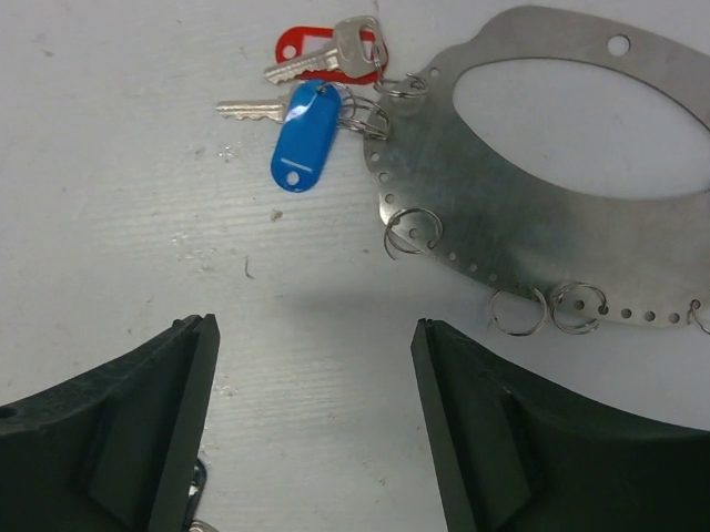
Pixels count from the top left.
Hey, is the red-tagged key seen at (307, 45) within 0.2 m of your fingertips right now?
Yes.
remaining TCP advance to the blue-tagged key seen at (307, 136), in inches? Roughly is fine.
4
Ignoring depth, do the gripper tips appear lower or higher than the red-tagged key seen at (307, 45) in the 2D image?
Lower.
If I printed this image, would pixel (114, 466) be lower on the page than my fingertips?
Yes.
